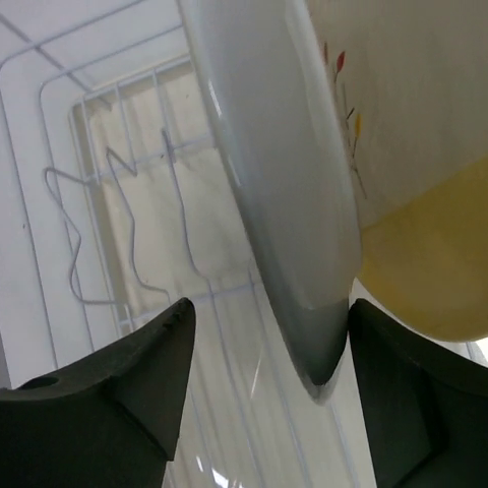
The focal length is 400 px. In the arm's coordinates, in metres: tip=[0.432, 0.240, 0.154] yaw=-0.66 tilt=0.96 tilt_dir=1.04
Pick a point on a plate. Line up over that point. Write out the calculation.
Plate: at (254, 48)
Spot straight below the gripper: (308, 299)
Gap right in the image ~ 0.007 m (measured parallel to the ground, though from here the point appears left of the landing spot)
Gap up in the image ~ 0.066 m
Image right, in the arm's axes = (cos(yaw), sin(yaw)) = (cos(-0.66), sin(-0.66)) = (0.790, -0.613)
Image up, in the arm's axes = (-sin(yaw), cos(yaw)) = (0.613, 0.790)
Move = gap right * image right + gap up * image up = 0.007 * (0.790, -0.613) + 0.066 * (0.613, 0.790) = (0.046, 0.048) m
Goal = tip + move = (0.432, 0.240) + (0.046, 0.048) = (0.478, 0.288) m
Distance to move = sqrt(0.046**2 + 0.048**2) = 0.066 m
Lined up to begin with (within 0.02 m)? 0.066 >= 0.02, so no
